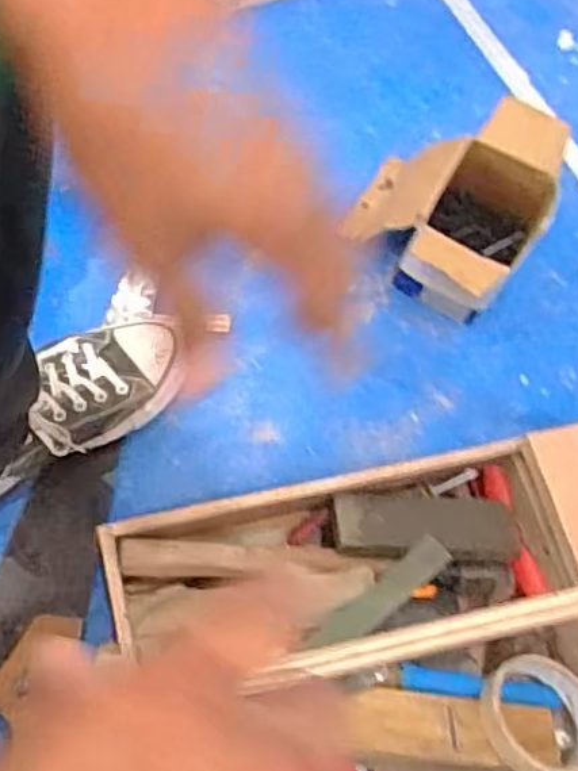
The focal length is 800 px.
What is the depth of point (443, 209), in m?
0.709
